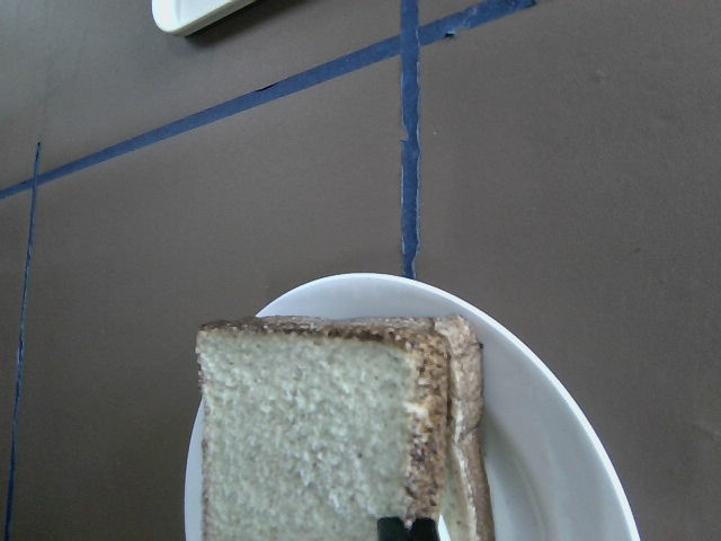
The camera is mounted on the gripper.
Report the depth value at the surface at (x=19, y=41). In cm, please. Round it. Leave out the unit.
57
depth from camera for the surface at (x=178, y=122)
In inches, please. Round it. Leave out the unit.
14
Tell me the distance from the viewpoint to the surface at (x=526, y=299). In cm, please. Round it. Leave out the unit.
20
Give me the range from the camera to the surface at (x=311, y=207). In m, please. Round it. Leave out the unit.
0.28
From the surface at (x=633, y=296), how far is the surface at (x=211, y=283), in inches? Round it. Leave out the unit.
9
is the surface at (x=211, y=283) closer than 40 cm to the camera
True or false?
true
